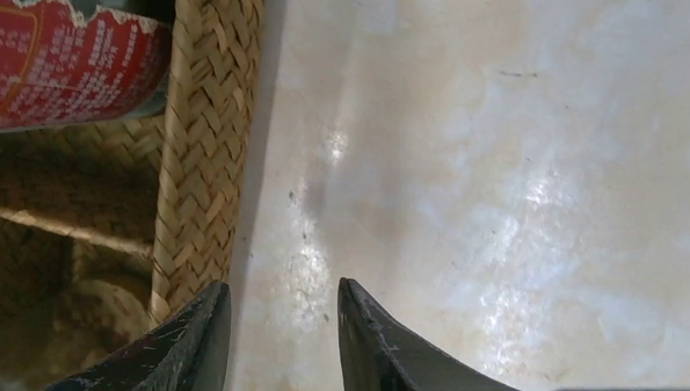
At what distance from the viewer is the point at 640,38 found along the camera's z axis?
17.5cm

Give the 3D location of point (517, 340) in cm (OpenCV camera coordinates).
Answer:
(6.8, 5.7, 20.1)

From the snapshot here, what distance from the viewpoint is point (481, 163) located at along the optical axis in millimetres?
190

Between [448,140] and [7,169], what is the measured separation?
0.173m

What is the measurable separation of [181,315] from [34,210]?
0.088 metres

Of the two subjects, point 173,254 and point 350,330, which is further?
point 173,254

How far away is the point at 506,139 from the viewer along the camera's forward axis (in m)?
0.188

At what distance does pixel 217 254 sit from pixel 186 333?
0.092 m

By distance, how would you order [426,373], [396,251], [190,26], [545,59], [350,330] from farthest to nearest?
[396,251], [545,59], [190,26], [350,330], [426,373]

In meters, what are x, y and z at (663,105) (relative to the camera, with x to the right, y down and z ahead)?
(0.106, -0.030, 0.178)

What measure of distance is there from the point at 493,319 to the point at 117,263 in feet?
0.542

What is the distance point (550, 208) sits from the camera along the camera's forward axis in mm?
190

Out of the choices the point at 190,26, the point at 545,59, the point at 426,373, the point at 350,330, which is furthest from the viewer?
the point at 545,59

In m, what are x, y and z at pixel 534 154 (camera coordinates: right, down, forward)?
(0.067, -0.014, 0.187)

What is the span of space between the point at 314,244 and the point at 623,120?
0.119 m

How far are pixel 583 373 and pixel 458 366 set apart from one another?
5.53 inches

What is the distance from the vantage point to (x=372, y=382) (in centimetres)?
8.5

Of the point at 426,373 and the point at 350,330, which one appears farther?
the point at 350,330

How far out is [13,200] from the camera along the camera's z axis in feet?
0.532

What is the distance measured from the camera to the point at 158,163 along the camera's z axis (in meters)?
0.204

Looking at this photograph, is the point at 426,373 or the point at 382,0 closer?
the point at 426,373

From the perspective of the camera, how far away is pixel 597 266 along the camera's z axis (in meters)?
0.192

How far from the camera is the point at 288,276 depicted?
0.692ft
